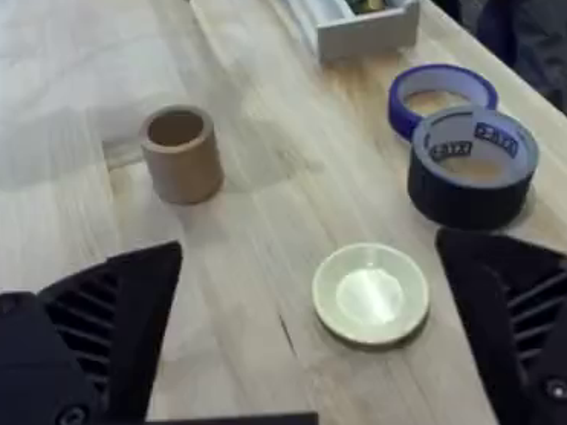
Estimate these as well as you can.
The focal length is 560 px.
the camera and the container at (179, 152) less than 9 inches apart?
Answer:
no
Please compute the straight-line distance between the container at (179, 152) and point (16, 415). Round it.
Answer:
Best guess: 13 inches.
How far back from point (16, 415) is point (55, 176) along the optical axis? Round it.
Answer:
Approximately 15 inches.
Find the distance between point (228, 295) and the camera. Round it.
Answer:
Looks like 16 inches.
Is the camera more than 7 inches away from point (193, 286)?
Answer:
yes
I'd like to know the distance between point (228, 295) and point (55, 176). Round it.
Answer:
~8 inches
